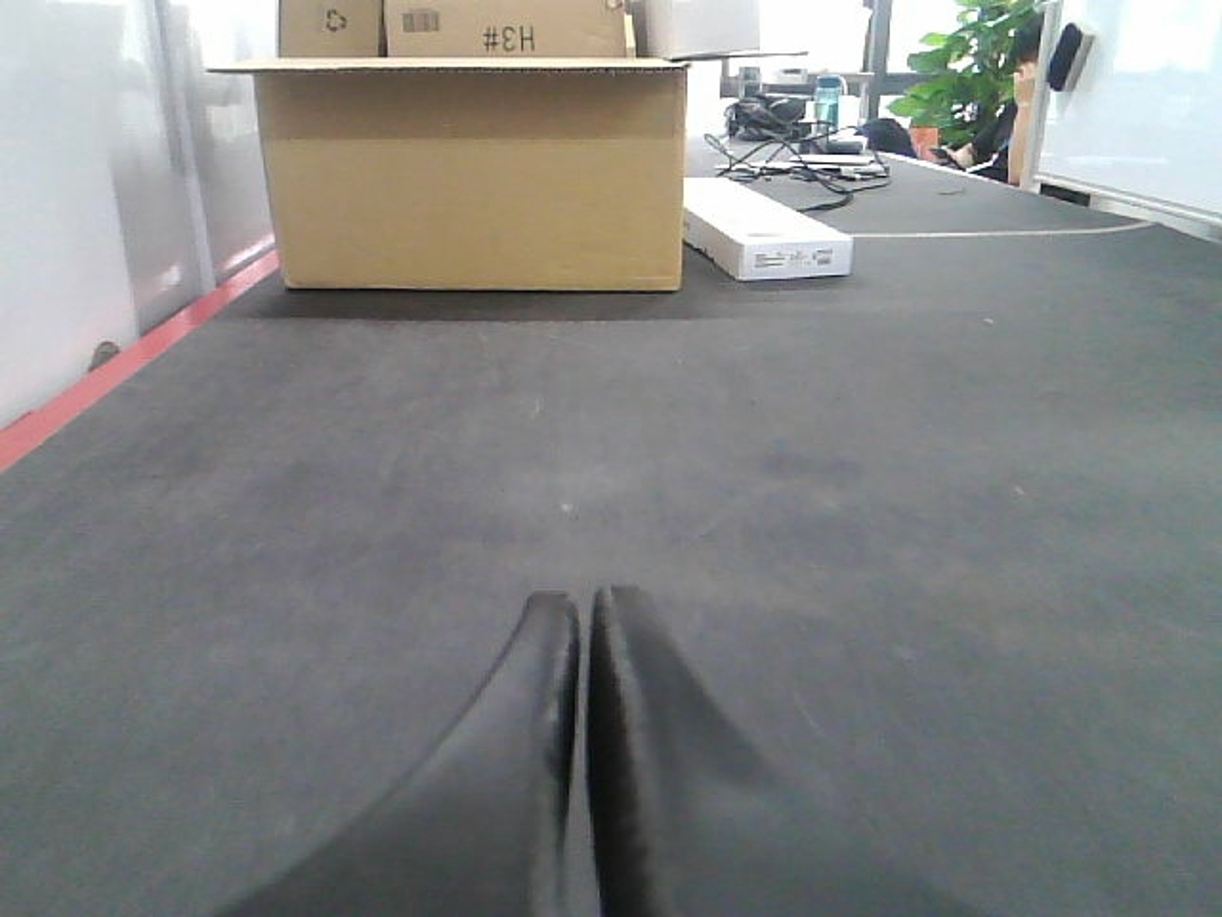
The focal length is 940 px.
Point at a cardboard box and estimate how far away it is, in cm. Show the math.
Pixel: (455, 172)
Endpoints: (268, 174), (680, 174)
Size in the image = 680 − 268 = 412 px
True size ≈ 44.3 cm
Depth = focal length × true size / size in the image = 940 × 44.3 / 412 = 101.1 cm
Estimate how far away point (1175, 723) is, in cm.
38.2
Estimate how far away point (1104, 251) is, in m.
1.25
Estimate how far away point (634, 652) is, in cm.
10.0
